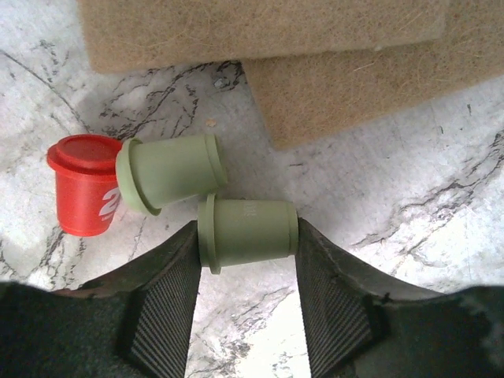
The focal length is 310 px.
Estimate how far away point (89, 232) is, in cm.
14.9
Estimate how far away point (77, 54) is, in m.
0.155
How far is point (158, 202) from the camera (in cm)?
13.5
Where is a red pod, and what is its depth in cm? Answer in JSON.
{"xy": [83, 159], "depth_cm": 13.0}
